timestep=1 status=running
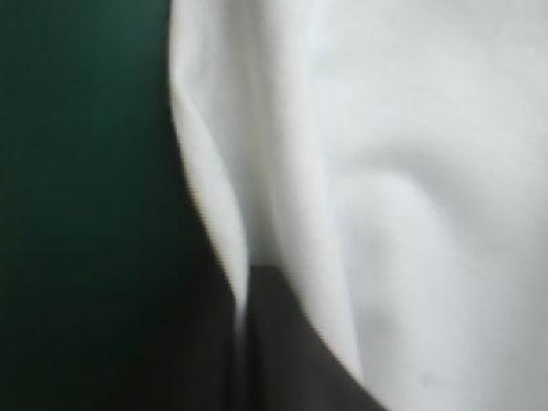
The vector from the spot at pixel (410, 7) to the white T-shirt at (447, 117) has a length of 23 millimetres.
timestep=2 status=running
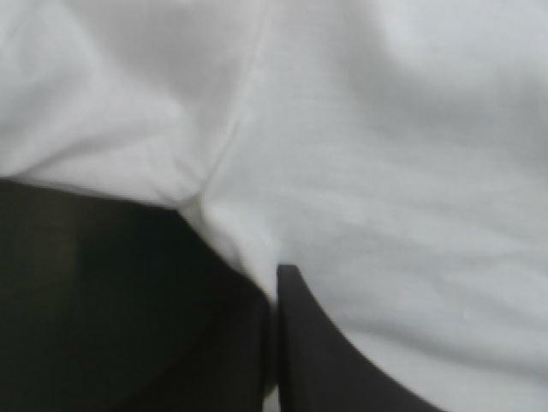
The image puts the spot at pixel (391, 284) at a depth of 123 millimetres.
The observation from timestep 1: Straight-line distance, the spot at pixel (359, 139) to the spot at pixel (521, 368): 58 millimetres.
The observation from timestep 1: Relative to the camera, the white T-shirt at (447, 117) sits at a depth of 135 millimetres.
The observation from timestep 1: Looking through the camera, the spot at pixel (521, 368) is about 146 millimetres away.
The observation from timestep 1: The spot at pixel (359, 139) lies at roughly 131 millimetres from the camera.
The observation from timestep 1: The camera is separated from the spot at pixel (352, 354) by 135 millimetres.
